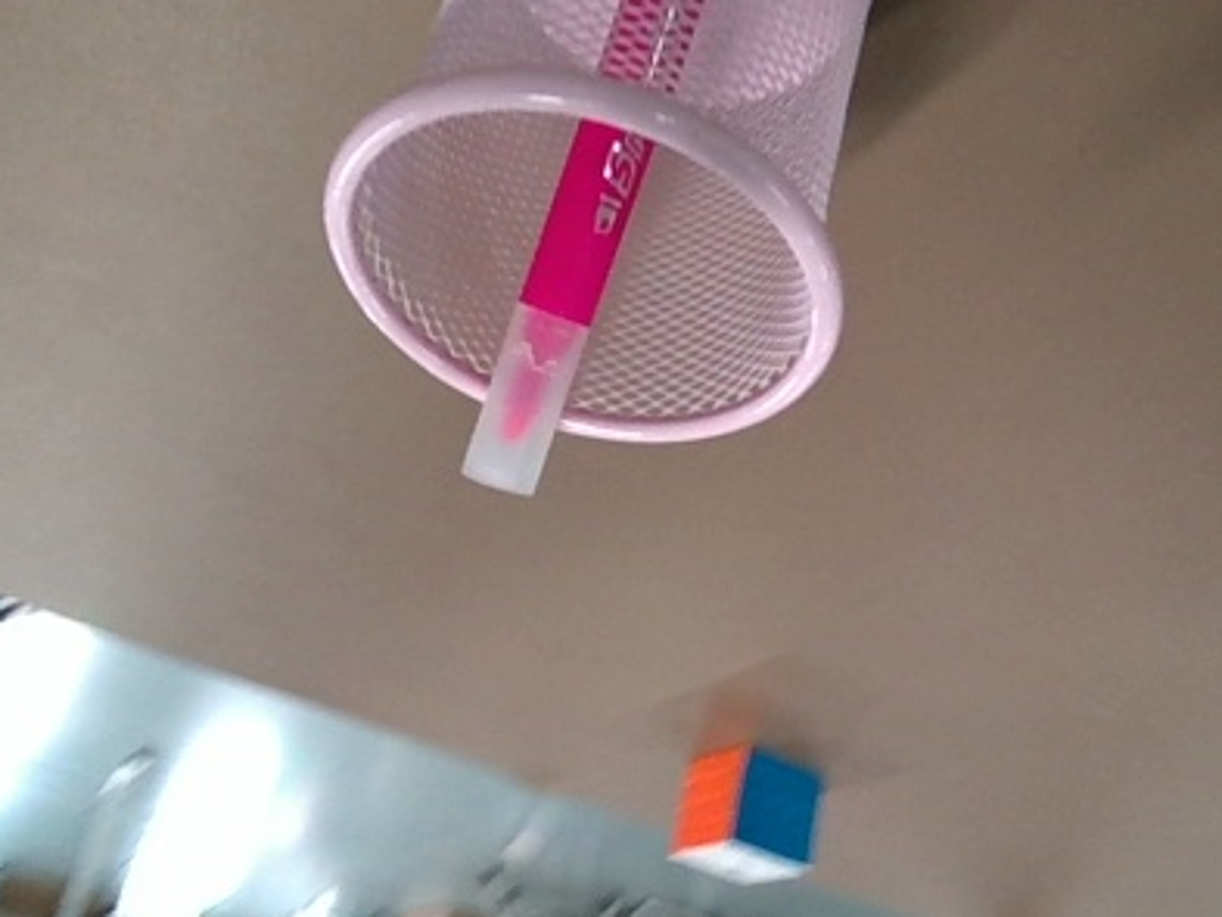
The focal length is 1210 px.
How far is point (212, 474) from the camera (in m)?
0.50
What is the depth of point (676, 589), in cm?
52.2
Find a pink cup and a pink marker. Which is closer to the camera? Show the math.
Pink cup: at (760, 1), depth: about 18.4 cm
Pink marker: at (601, 231), depth: about 22.1 cm
Compare the depths: 18.4 < 22.1
Closer: pink cup
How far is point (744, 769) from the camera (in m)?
0.69
